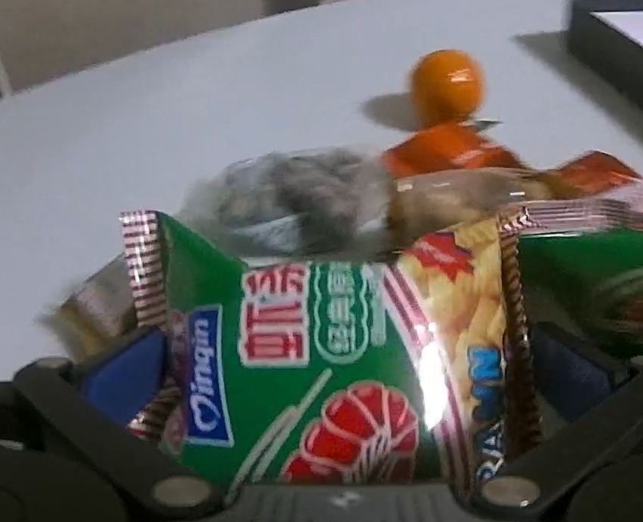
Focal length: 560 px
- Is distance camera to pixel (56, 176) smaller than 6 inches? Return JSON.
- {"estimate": false}
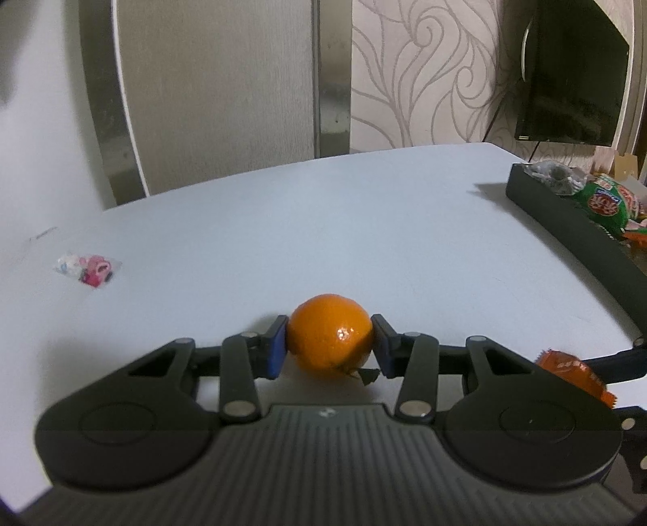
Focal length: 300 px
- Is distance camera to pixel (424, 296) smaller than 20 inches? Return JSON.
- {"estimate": true}
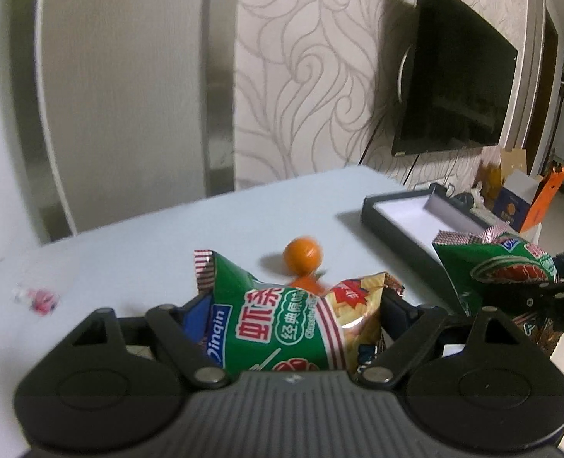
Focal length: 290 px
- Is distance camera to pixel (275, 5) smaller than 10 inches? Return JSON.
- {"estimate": false}
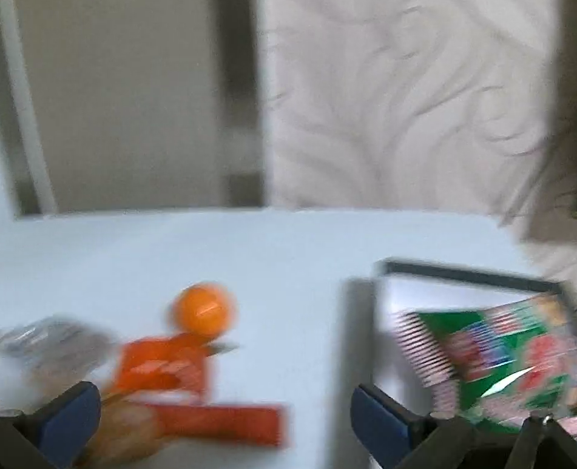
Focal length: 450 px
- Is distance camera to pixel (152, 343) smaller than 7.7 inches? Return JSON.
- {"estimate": false}
